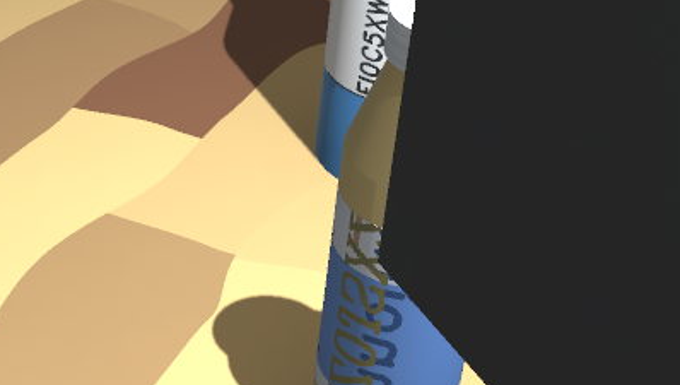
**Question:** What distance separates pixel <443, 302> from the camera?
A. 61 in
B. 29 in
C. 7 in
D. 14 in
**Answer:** D

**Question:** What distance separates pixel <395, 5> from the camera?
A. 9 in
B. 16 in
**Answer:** B

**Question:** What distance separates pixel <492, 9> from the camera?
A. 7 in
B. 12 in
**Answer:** B

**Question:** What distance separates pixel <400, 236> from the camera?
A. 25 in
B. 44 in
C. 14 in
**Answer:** C

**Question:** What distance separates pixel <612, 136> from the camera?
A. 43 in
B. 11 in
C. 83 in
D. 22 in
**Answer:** B

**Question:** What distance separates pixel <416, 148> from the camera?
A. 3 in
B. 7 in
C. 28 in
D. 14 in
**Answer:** D

